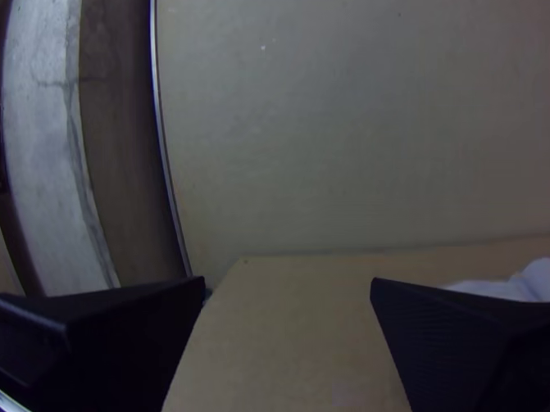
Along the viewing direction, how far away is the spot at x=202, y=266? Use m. around 0.727 metres
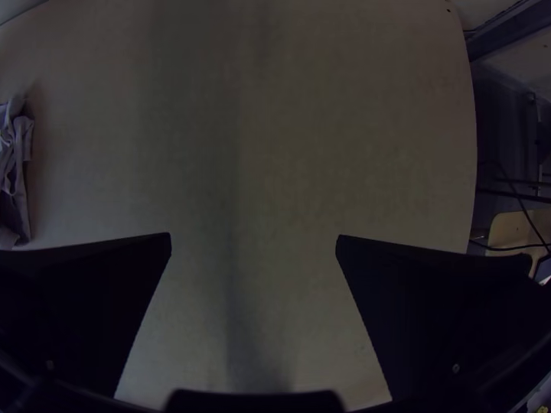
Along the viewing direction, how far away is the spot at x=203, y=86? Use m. around 0.247 metres
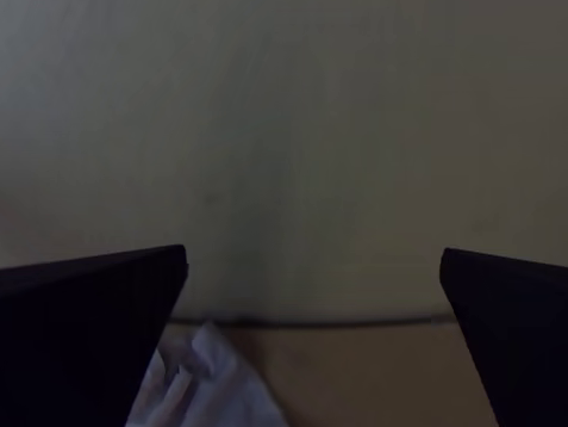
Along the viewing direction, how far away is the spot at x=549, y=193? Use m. around 0.344 metres
